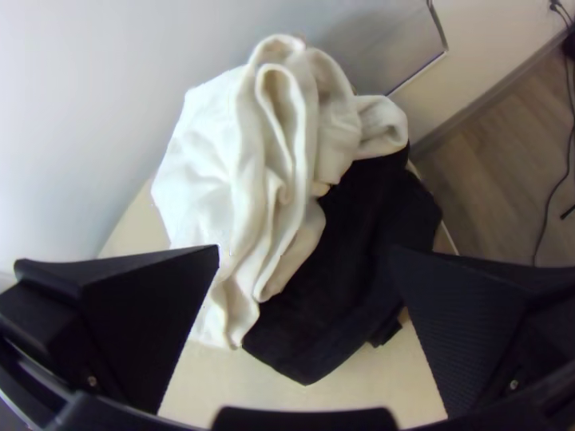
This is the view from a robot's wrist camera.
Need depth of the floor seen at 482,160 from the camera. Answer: Roughly 769 millimetres from the viewpoint.
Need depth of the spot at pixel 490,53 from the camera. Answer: Roughly 561 millimetres from the viewpoint.
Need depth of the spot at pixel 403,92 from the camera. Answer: Roughly 649 millimetres from the viewpoint.
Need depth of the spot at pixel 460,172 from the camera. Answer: Roughly 819 millimetres from the viewpoint.
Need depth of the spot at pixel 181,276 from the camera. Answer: Roughly 79 millimetres from the viewpoint.
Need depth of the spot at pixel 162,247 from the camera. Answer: Roughly 460 millimetres from the viewpoint.
